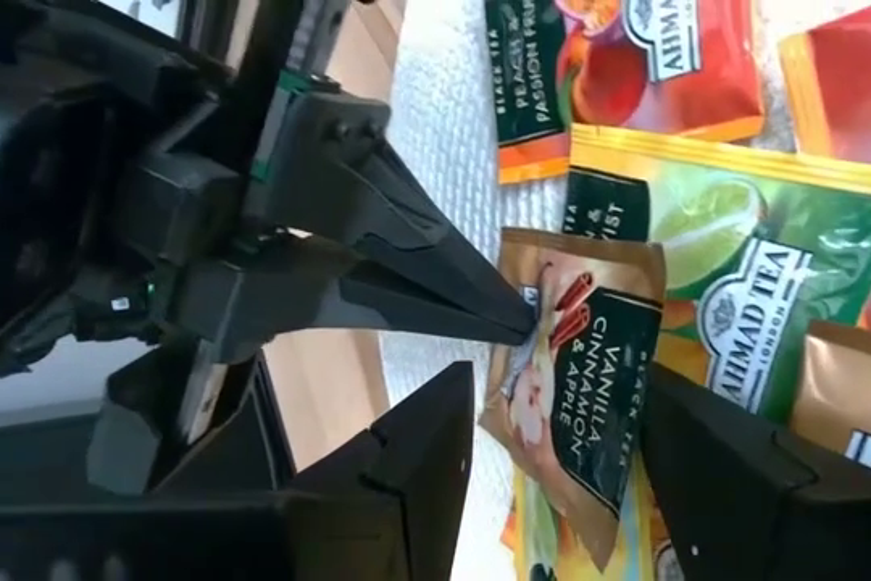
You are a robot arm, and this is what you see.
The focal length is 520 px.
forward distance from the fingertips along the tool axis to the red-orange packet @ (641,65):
3.6 cm
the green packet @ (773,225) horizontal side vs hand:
right
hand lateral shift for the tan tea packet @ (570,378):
right 0.5 cm
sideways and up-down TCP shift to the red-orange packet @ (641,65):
right 2.0 cm; up 6.3 cm
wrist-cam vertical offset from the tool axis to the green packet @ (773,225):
up 3.3 cm
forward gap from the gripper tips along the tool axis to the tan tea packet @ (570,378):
2.0 cm
